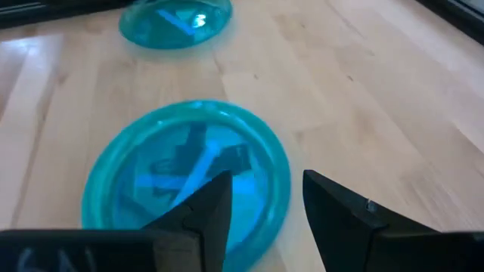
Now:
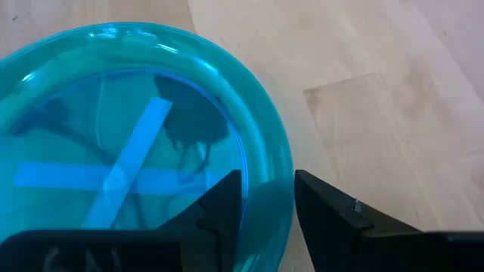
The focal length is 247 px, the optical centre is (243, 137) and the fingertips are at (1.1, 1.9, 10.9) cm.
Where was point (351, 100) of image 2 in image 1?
[322, 135]
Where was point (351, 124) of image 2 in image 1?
[324, 151]
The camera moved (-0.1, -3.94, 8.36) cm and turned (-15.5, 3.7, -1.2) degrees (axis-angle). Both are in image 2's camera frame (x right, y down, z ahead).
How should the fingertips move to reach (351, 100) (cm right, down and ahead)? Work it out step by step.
In image 1: (322, 135)
Lens distortion: small
With the camera's turn undone = (322, 135) rotated by (15.5, -3.7, 1.2) degrees = (308, 69)
Parallax in x = 308 - 351 = -43 px
Pixels from centre = 308 - 243 = 65 px
Depth = (focal length · move right - pixels from centre · move ahead) / parallax = (247 · (-0.1) - 65 · 8.36) / (-43) = (-24.7 - 543.4) / (-43) = -568.1 / (-43) = 13.2 cm
Right of the camera = (x - centre x) · depth / focal length = (351 - 243) · 13.2 / 247 = 5.8 cm
Down from the camera = (y - centre y) · depth / focal length = (100 - 137) · 13.2 / 247 = -2.0 cm
Offset = (right, down, depth) - fingertips = (5.8, -2.0, 13.2) - (1.1, 1.9, 10.9) = (4.7, -3.9, 2.3) cm
If I closed now, would that point be between the fingertips? no
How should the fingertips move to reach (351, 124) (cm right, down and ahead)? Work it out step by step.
In image 1: (324, 151)
Lens distortion: small
With the camera's turn undone = (324, 151) rotated by (15.5, -3.7, 1.2) degrees = (308, 85)
Parallax in x = 308 - 351 = -43 px
Pixels from centre = 308 - 243 = 65 px
Depth = (focal length · move right - pixels from centre · move ahead) / parallax = (247 · (-0.1) - 65 · 8.36) / (-43) = (-24.7 - 543.4) / (-43) = -568.1 / (-43) = 13.2 cm
Right of the camera = (x - centre x) · depth / focal length = (351 - 243) · 13.2 / 247 = 5.8 cm
Down from the camera = (y - centre y) · depth / focal length = (124 - 137) · 13.2 / 247 = -0.7 cm
Offset = (right, down, depth) - fingertips = (5.8, -0.7, 13.2) - (1.1, 1.9, 10.9) = (4.7, -2.6, 2.3) cm
If I closed now, would that point be between the fingertips? no
